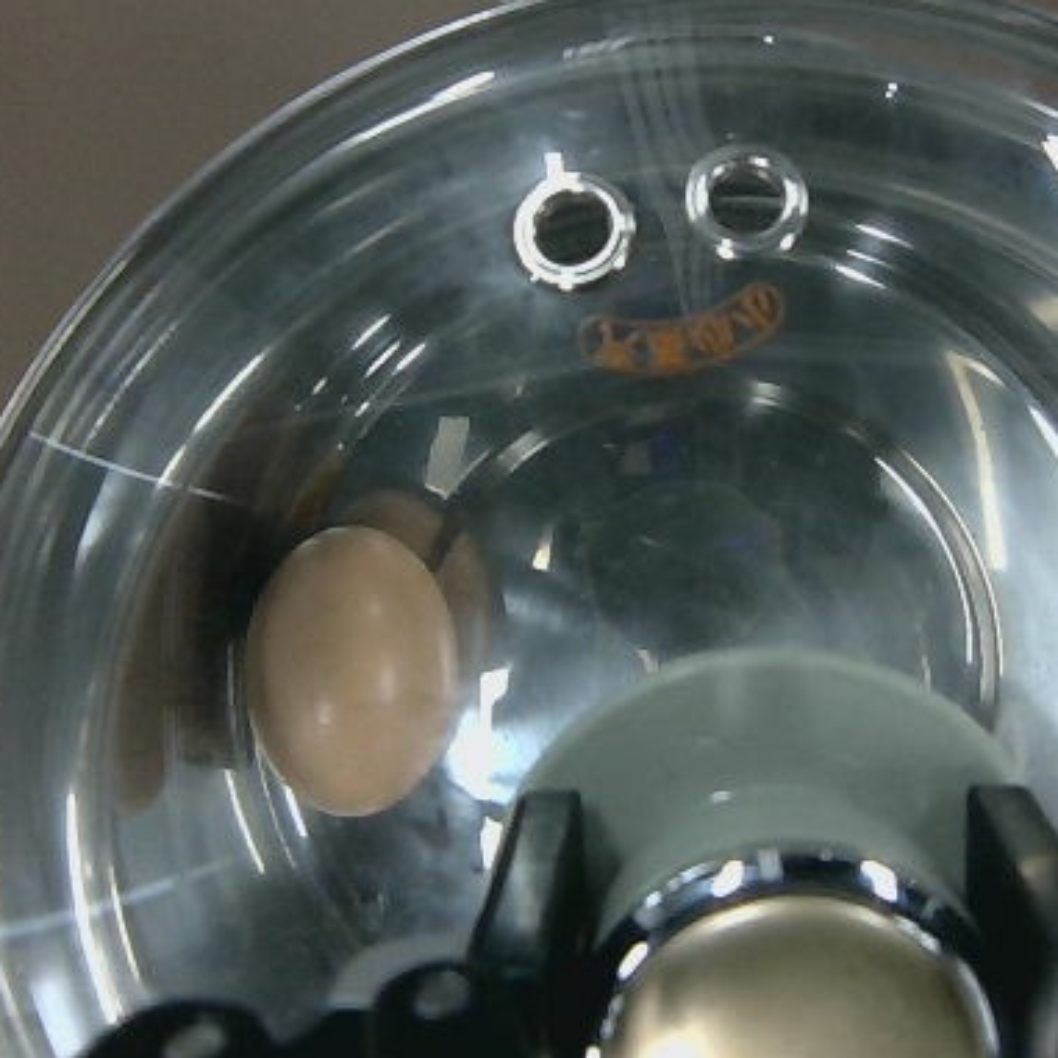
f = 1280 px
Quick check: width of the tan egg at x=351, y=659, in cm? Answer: Looks like 4.0 centimeters.
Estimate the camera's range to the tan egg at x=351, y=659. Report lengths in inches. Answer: It's roughly 9.6 inches from the lens.
